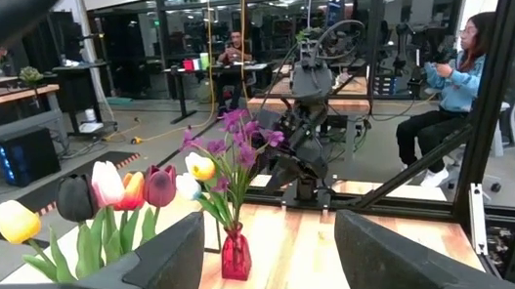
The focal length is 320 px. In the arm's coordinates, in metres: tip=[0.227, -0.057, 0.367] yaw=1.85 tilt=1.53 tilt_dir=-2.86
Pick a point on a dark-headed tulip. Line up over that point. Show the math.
Dark-headed tulip: at (77, 205)
Where the gripper would land: below the picture
Gap right in the picture ≈ -0.166 m
Gap up in the picture ≈ 0.164 m
Picture right, in the arm's axes = (cos(yaw), sin(yaw)) = (cos(1.85), sin(1.85)) = (-0.276, 0.961)
Picture up, in the arm's axes = (-sin(yaw), cos(yaw)) = (-0.961, -0.276)
Move = gap right × picture right + gap up × picture up = -0.166 × (-0.276, 0.961) + 0.164 × (-0.961, -0.276) = (-0.112, -0.205) m
Target = tip + move = (0.227, -0.057) + (-0.112, -0.205) = (0.115, -0.262) m
Length of the move = √((-0.112)² + (-0.205)²) = 0.234 m
Lined up before moving (within 0.02 m)? 0.234 ≥ 0.02, so no
